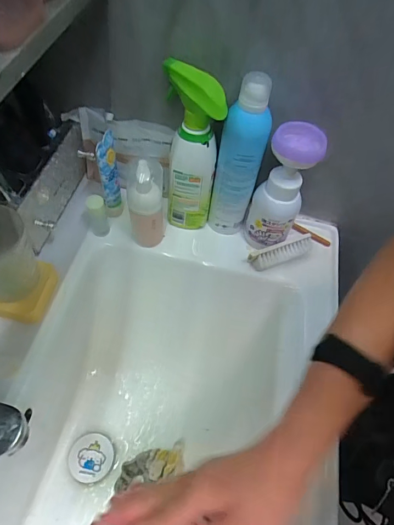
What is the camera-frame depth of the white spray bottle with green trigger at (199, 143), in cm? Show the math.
Opposite edges: (191, 65), (195, 229)
True span parallel to the image plane ~ 22.8 cm
Apparent span = sqrt((195 - 191)**2 + (229 - 65)**2) = 164 px
Focal length ~ 370 px
Distance from the camera = focal length * true span / apparent span = 370 * 22.8 / 164 = 51.4 cm
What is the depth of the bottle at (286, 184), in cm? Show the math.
Opposite edges: (308, 123), (252, 247)
True span parallel to the image plane ~ 18.9 cm
Apparent span = sqrt((308 - 252)**2 + (247 - 123)**2) = 136 px
Distance from the camera = focal length * true span / apparent span = 370 * 18.9 / 136 = 51.4 cm
